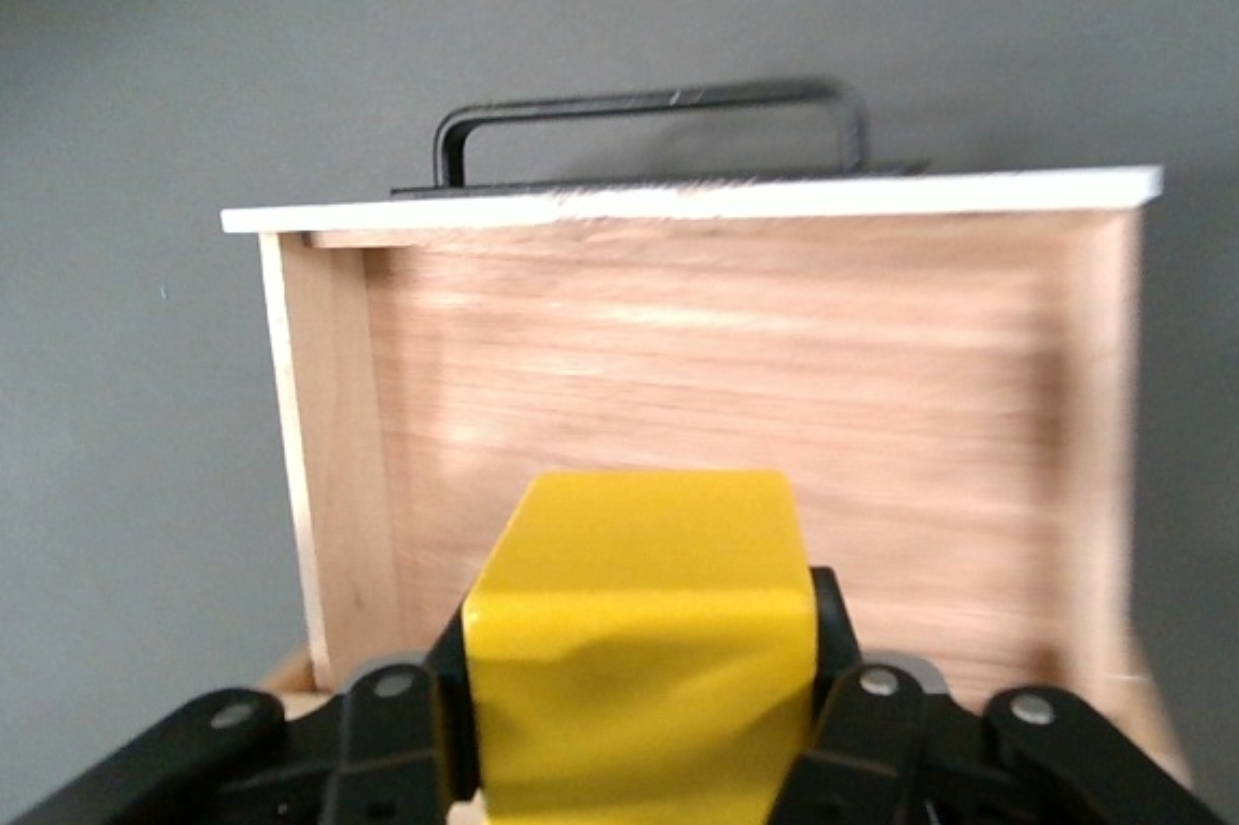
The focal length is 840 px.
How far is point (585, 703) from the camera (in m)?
0.118
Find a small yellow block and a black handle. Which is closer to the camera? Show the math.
Small yellow block: pixel (638, 608), depth ≈ 11.6 cm
Black handle: pixel (830, 95), depth ≈ 28.4 cm
Compare the depths: 11.6 < 28.4
Answer: small yellow block
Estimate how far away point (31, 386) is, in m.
0.584
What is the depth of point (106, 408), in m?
0.573
